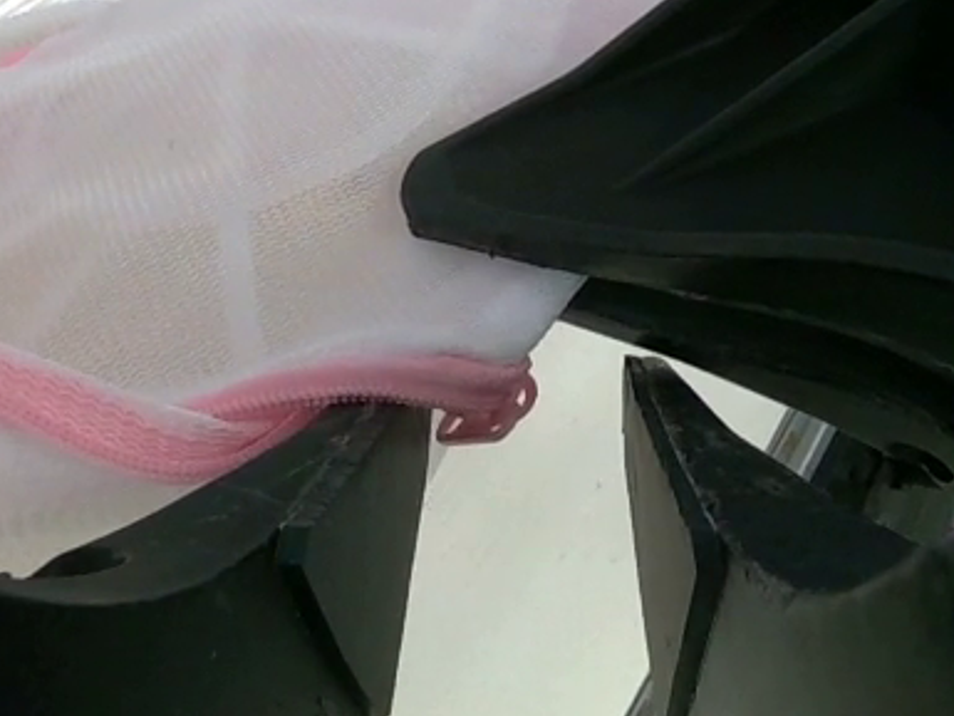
**With 4.5 cm more along my pointing direction, would I still be short of the laundry bag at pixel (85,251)?**
No.

**Test item: indicate whether the laundry bag is located left or right of the gripper.**
Left.

